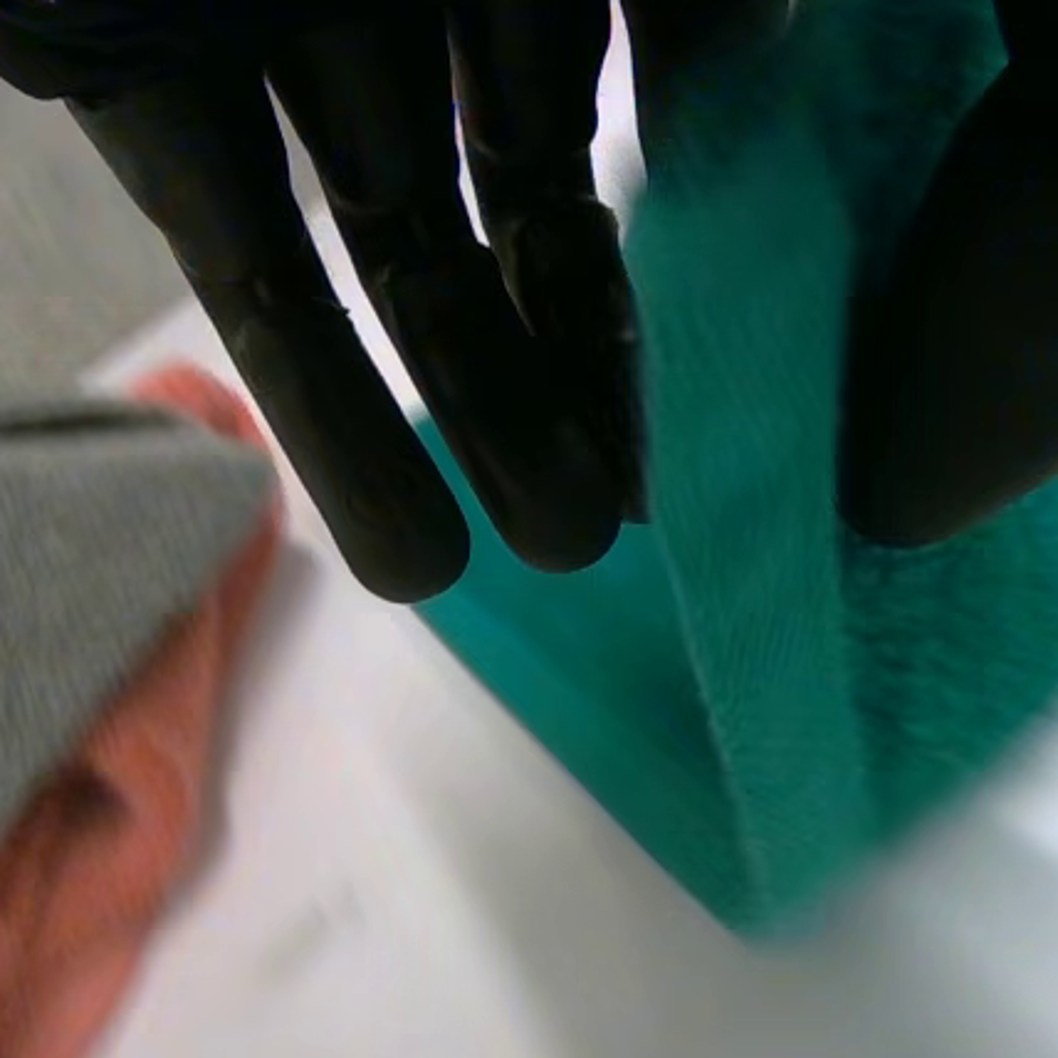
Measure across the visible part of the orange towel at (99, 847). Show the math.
True span ≈ 3.9 cm
Edges: (26, 808), (172, 886)
Span in the image = √((172 − 26)² + (886 − 808)²) = 166 px
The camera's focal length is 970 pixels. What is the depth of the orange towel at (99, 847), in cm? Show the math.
Distance from the camera = focal length × true span / span in the image = 970 × 3.9 / 166 = 22.8 cm
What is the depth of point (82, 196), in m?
0.614
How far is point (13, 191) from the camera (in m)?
0.592
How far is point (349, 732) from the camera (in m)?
0.267
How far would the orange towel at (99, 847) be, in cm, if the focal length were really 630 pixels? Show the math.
Distance from the camera = focal length × true span / span in the image = 630 × 3.9 / 166 = 14.8 cm
